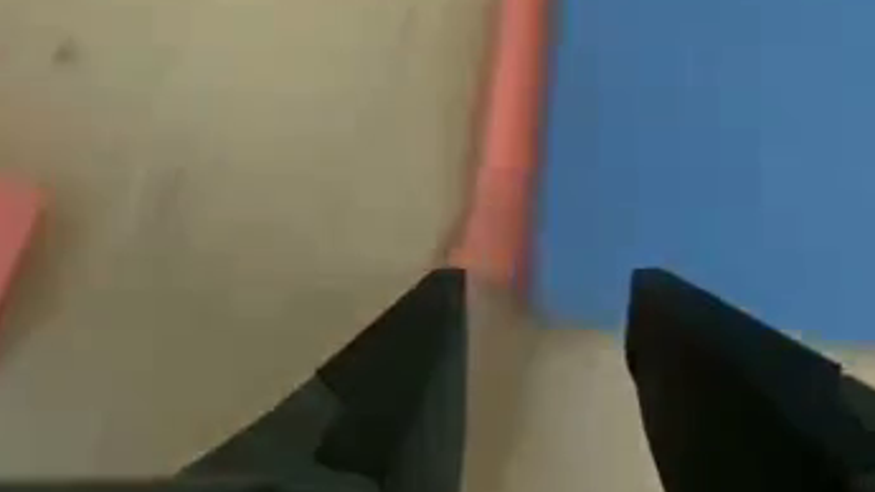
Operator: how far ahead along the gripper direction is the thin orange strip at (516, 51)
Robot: Around 0.035m forward.
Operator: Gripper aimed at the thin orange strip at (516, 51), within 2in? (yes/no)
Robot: Yes.
